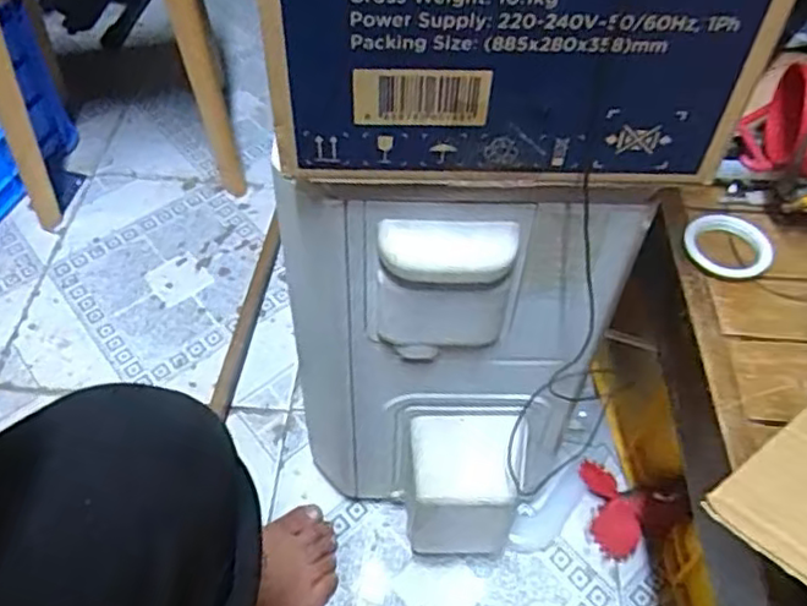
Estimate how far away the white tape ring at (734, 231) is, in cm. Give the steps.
Endpoints: (683, 246), (774, 246)
Actual size: about 8.0 cm
Size in pixels = 774 - 683 = 91 px
Focal length: about 750 px
Depth = focal length * actual size / size in pixels = 750 * 8.0 / 91 = 65.9 cm
